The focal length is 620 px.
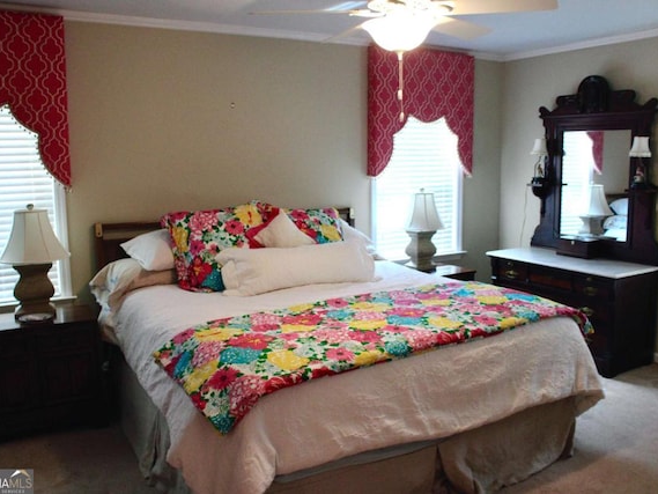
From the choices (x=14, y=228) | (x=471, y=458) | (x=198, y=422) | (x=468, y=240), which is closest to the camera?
(x=198, y=422)

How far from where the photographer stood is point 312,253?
3606 millimetres

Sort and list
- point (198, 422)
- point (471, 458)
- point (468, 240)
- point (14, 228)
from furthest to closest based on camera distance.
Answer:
point (468, 240)
point (14, 228)
point (471, 458)
point (198, 422)

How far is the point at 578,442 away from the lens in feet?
10.7

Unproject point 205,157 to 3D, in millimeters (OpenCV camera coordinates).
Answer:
(-824, -593, 4102)

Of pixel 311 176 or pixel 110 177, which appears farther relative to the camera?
pixel 311 176

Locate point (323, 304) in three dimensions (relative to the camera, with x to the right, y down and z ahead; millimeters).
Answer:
(-29, 290, 3088)

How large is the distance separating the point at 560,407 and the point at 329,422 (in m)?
1.41

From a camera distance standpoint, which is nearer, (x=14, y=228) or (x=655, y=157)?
(x=14, y=228)

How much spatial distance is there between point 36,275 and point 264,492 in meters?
2.07

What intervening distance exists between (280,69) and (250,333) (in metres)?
2.33

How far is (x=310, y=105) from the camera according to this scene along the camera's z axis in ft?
14.6

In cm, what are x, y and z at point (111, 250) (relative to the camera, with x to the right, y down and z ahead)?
(-134, 2, 381)

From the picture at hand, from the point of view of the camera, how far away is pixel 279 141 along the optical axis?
4.34 meters

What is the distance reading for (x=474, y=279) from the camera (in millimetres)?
5190

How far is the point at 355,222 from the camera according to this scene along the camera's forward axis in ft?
15.6

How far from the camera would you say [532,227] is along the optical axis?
5256 millimetres

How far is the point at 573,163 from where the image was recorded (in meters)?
4.77

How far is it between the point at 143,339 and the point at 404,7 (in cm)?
186

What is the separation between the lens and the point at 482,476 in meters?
2.74

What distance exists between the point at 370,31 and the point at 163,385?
1.71 meters

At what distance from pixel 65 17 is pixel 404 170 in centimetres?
264

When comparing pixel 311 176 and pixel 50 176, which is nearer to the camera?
pixel 50 176
